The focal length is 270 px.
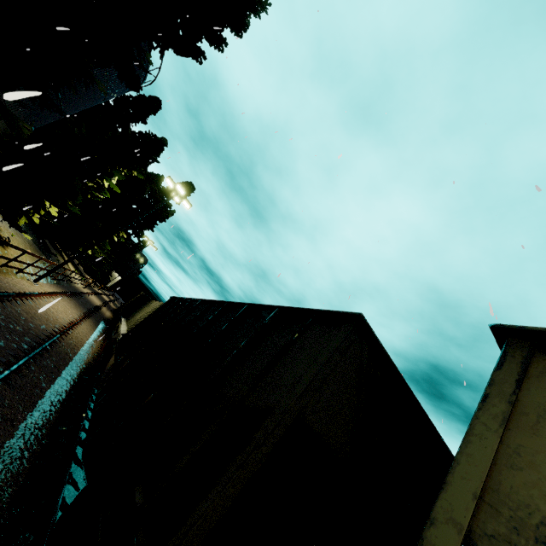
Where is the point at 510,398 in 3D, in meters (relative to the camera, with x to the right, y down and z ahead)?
(1.25, 0.66, 1.43)

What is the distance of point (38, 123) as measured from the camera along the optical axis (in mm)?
17578

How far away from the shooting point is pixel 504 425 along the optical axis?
135 centimetres

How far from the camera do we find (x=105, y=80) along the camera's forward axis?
57.0 feet

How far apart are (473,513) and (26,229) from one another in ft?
92.8

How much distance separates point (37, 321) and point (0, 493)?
8.44 meters

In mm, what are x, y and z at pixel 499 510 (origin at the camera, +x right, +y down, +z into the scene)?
(945, 991, 1139)

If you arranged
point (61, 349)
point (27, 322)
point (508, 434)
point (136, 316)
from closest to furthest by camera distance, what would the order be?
point (508, 434) < point (27, 322) < point (61, 349) < point (136, 316)

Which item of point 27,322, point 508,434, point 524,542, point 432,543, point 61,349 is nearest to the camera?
point 524,542

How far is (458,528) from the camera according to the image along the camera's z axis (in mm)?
1155

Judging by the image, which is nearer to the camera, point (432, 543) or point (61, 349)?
point (432, 543)

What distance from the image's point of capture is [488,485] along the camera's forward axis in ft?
4.01

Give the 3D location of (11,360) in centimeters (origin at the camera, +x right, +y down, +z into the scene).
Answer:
(-639, 214, 667)

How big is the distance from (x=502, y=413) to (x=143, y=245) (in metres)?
72.5

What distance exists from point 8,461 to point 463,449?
21.2ft

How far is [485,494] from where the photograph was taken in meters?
1.20

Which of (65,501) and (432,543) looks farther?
(65,501)

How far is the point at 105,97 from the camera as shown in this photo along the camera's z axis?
19.4 m

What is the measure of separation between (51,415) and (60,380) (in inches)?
93.5

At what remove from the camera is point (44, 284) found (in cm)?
1709

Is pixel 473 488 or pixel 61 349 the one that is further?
pixel 61 349

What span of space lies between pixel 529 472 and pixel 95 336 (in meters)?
21.0

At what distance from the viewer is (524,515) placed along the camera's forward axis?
109 centimetres
